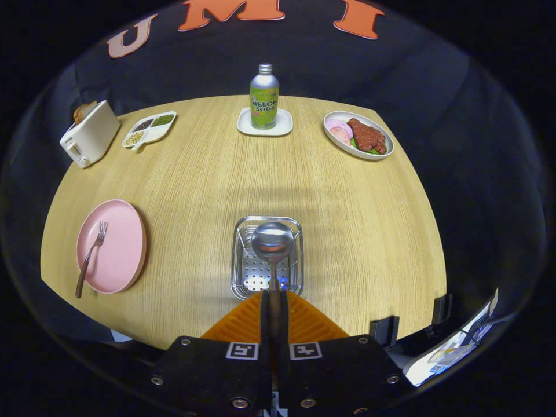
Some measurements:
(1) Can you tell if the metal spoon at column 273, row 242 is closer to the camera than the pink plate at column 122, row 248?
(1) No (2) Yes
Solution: 2
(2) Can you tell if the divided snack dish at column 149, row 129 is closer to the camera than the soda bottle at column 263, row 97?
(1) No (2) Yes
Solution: 1
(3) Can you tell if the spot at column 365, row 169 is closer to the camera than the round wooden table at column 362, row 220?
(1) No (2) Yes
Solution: 1
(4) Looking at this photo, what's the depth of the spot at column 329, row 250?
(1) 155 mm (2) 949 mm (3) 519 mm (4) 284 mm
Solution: 4
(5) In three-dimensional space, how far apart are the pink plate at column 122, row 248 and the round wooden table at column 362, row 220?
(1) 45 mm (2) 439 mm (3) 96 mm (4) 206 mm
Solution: 2
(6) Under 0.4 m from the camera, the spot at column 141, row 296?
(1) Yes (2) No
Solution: 1
